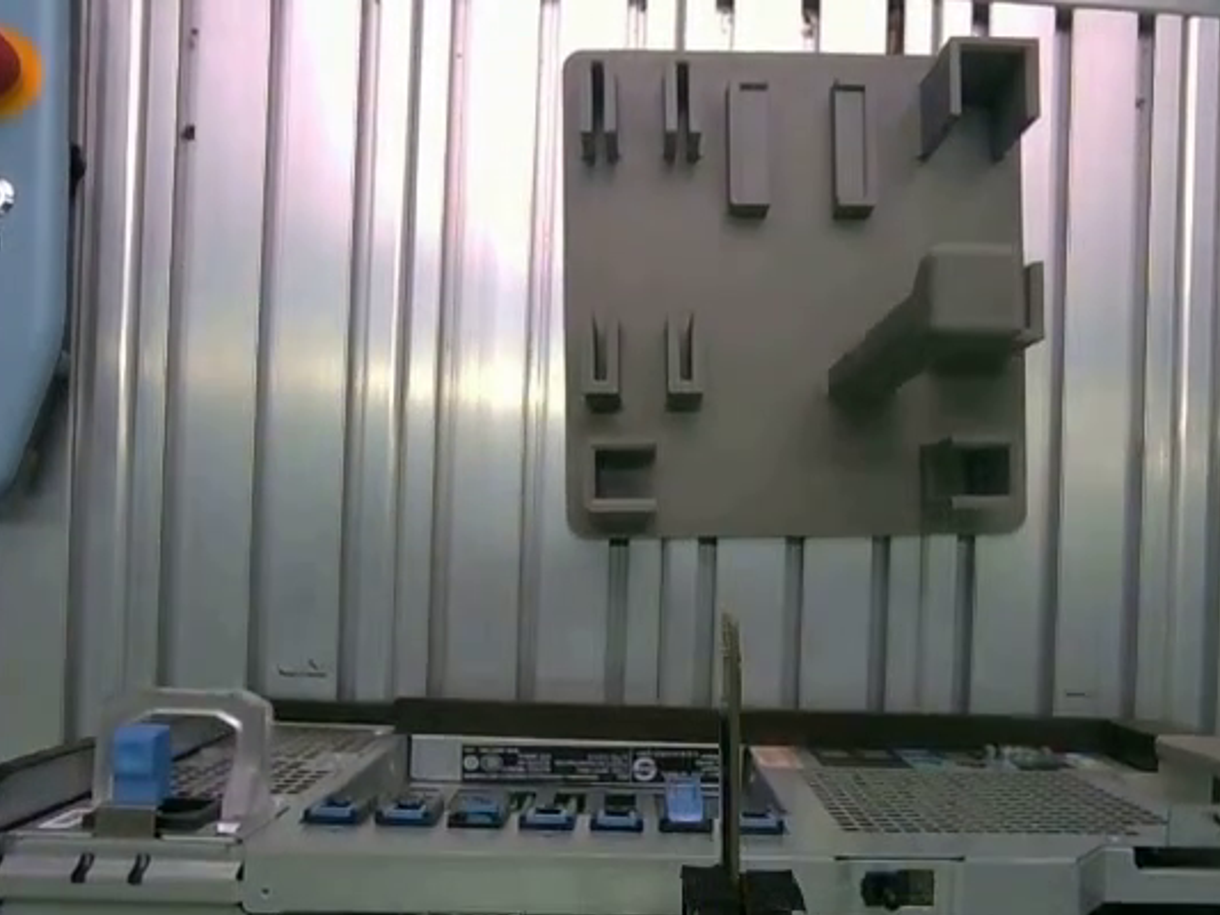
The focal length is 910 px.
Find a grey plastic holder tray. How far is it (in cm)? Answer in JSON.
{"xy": [806, 298], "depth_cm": 40.6}
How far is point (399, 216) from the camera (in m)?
0.405
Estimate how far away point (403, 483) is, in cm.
40.4
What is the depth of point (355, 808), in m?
0.258
